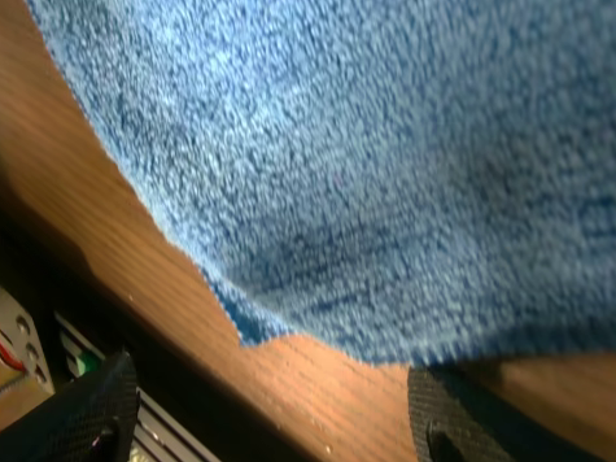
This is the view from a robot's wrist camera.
**distance camera pixel column 584, row 428**
8.4 cm

**Pixel column 545, row 341 from pixel column 436, row 55, distance?**
5.2 cm

**For this image, is the camera closer to pixel column 528, row 158 or not, when compared with pixel column 121, row 40? Return a boolean.**
True

